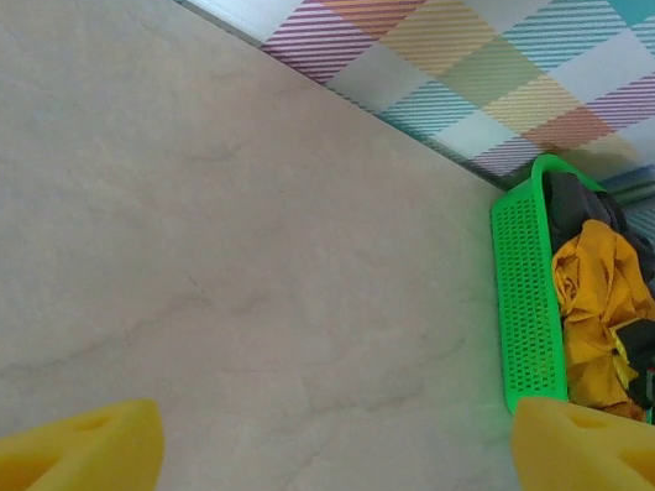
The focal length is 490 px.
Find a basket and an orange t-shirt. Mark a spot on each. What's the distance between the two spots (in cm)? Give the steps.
Basket: pixel (525, 301), depth ≈ 59.9 cm
Orange t-shirt: pixel (593, 301), depth ≈ 54.3 cm
Gap in the image plane ≈ 5.5 cm
Depth gap = 59.9 - 54.3 = 5.6 cm
Total distance = √(gap in the image plane² + depth gap²) = √(5.5² + 5.6²) = 7.8 cm
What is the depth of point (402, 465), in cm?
47.8
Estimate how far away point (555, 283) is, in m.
0.560
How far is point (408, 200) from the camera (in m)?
0.590
